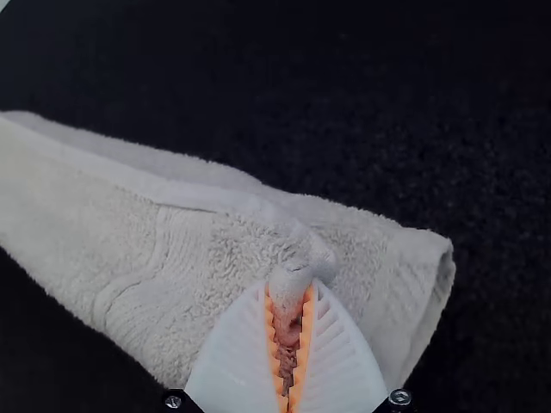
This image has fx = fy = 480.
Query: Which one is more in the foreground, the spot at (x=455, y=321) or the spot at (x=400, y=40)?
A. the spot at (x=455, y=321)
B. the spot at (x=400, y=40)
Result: A
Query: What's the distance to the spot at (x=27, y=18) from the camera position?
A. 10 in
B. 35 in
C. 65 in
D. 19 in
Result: D
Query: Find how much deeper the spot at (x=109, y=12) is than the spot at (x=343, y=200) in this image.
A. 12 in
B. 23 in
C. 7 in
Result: C
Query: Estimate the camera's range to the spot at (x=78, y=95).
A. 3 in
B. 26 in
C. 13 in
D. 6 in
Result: C
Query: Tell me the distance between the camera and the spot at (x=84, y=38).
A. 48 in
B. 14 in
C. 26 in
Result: B
